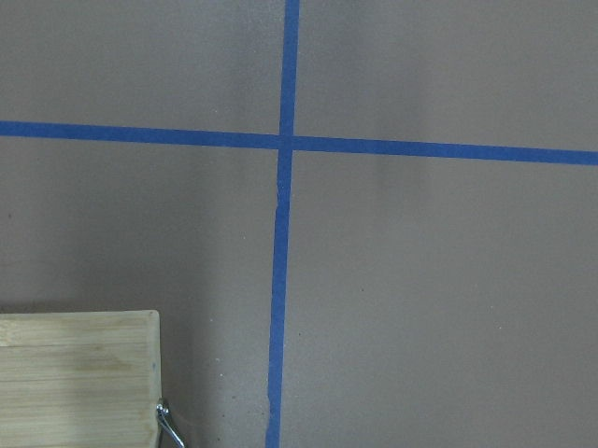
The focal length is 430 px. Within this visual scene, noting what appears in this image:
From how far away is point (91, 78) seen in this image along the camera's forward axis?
0.986 ft

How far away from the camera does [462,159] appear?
1.064 feet

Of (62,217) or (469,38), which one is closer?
(62,217)

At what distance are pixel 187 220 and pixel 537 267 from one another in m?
0.267

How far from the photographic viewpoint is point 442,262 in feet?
1.067

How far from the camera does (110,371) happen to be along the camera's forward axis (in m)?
0.291

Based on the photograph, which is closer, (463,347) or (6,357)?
(6,357)

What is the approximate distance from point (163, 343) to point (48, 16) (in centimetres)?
24.2

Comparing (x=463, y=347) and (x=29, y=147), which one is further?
(x=463, y=347)

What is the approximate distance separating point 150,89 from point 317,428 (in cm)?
27.5

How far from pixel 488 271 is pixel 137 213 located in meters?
0.263

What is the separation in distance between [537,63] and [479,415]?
27.3 centimetres

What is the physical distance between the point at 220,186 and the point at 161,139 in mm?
53

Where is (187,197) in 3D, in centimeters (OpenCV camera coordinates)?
(-8.0, -1.8, 30.8)

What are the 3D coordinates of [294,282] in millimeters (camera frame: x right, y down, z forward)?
(-3, 44, 316)

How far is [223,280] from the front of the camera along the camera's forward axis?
0.312 m

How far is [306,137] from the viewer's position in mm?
314

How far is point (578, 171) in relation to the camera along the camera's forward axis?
33.2 cm

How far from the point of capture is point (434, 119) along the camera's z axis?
0.322 m

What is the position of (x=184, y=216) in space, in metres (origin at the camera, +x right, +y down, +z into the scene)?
(-0.082, -0.005, 0.309)

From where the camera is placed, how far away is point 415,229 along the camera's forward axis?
323 mm
